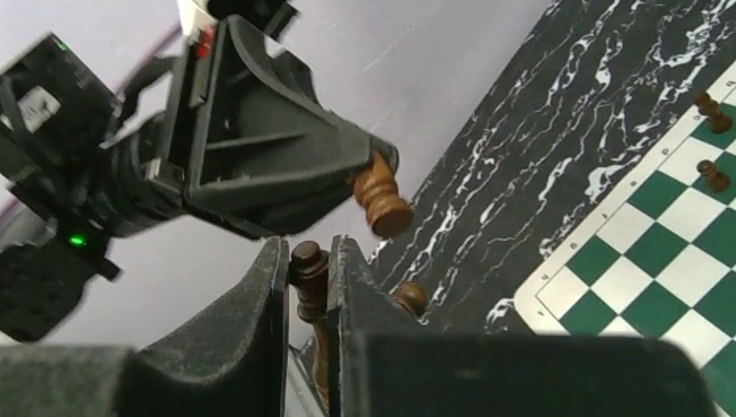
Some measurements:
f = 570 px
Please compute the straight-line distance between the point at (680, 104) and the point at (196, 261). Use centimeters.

56 centimeters.

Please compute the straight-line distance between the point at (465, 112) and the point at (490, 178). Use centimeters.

16 centimeters.

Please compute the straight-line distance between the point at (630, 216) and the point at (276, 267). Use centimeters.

43 centimeters.

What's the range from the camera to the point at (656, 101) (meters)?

0.53 meters.

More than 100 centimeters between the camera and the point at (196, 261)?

No.

